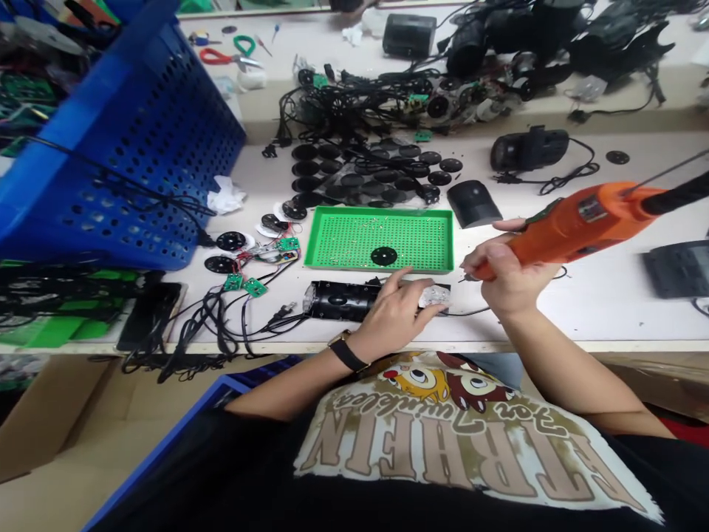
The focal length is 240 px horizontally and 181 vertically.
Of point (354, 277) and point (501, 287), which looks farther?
point (354, 277)

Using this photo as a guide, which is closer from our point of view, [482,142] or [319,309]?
[319,309]

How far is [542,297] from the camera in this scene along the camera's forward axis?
1.194 feet

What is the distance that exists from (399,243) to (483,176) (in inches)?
10.26

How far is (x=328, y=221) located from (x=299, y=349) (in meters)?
0.294

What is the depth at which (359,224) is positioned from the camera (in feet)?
1.455

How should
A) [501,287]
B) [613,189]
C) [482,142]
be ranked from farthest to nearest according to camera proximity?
1. [482,142]
2. [501,287]
3. [613,189]

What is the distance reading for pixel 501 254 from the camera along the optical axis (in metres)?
0.175

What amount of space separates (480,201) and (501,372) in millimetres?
423

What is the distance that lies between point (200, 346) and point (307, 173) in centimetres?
46.0

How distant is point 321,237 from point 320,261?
0.058 metres

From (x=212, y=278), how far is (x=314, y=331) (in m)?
0.230

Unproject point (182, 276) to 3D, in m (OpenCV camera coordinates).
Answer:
(-0.306, 0.025, 0.474)

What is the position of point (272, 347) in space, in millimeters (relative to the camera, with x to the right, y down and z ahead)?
(-128, 172, 397)

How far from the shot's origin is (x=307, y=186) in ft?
1.630

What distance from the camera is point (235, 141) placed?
0.531 meters

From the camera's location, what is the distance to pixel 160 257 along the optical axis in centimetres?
42.3

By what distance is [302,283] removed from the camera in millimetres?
430

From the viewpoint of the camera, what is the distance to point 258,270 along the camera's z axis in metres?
0.458

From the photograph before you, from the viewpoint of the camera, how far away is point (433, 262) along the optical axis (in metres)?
0.395

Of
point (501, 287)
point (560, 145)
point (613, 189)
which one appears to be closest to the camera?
point (613, 189)

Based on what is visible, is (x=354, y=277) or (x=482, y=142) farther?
(x=482, y=142)

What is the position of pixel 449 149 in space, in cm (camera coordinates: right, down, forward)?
(20.0, -32.4, 48.5)
